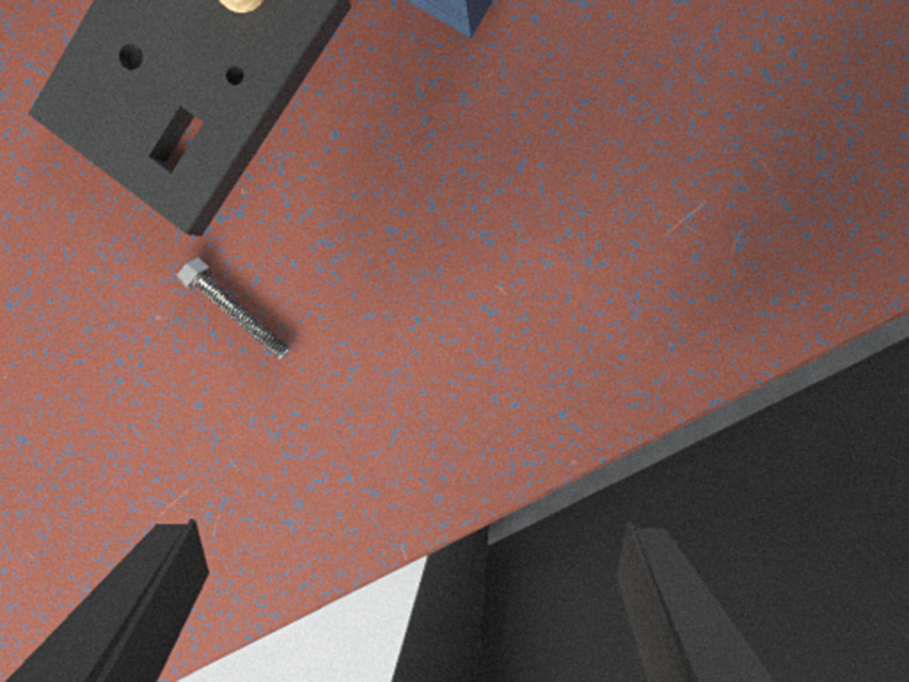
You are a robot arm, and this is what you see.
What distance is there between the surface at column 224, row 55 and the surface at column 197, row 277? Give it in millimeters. 73
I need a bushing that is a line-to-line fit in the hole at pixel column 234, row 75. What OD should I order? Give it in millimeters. 6
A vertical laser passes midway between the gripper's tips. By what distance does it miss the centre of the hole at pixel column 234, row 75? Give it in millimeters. 143
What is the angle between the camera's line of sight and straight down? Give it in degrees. 8
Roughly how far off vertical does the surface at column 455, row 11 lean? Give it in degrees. 0
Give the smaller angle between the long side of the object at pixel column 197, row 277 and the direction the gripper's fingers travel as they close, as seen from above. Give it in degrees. 41
